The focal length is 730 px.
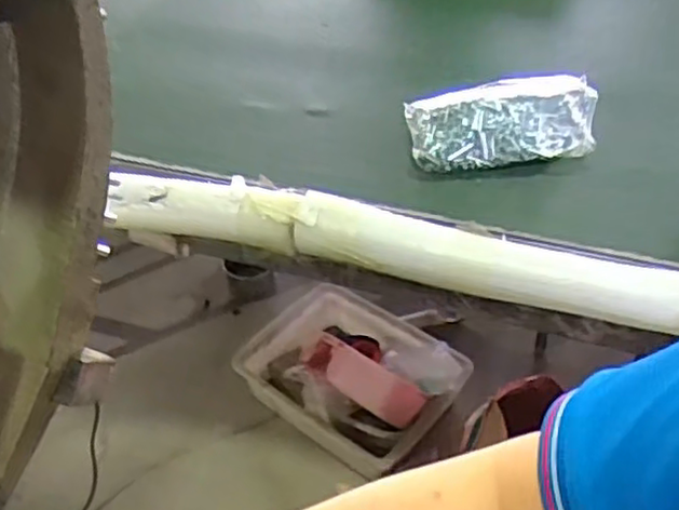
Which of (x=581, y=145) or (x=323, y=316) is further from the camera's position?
(x=323, y=316)

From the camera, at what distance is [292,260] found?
983 millimetres

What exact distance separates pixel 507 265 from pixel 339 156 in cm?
38.1

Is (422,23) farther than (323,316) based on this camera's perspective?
No

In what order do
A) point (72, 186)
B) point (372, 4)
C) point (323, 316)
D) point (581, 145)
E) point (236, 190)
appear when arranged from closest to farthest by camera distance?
point (72, 186) → point (236, 190) → point (581, 145) → point (372, 4) → point (323, 316)

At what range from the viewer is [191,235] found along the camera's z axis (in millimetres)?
983

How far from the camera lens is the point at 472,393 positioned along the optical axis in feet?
6.859

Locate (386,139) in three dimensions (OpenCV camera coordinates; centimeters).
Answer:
(7.5, -18.3, 115.0)

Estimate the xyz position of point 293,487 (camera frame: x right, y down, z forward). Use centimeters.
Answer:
(-11.9, 59.3, 187.3)

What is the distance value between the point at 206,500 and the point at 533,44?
1.319 metres

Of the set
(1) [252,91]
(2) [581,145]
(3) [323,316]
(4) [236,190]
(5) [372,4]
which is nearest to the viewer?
(4) [236,190]

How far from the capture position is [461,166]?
1055mm

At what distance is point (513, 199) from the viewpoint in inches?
40.26

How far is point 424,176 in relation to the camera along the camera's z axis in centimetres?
104.5

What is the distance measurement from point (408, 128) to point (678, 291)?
1.618 feet

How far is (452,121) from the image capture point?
1061 mm

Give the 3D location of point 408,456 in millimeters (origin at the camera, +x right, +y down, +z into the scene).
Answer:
(160, 466, 1701)

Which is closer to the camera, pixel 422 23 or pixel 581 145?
pixel 581 145

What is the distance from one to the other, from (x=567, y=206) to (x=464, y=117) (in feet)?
0.644

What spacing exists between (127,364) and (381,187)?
1.150 m

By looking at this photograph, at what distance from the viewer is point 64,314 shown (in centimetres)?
28.0

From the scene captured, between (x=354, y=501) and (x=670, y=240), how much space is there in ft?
2.548

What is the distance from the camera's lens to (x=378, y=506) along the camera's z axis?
1.227ft
